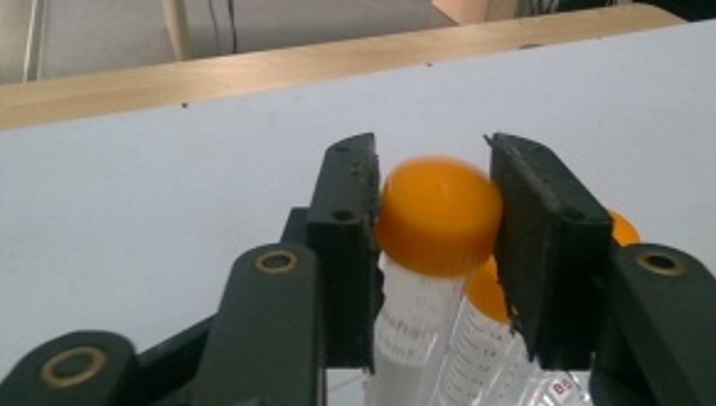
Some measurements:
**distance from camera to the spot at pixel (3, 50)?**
72.7 in

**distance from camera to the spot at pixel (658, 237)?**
11.8 in

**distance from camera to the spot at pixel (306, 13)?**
86.1 in

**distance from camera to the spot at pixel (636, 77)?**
17.9 in

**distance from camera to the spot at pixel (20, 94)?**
15.9 in

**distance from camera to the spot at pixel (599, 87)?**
17.2 in

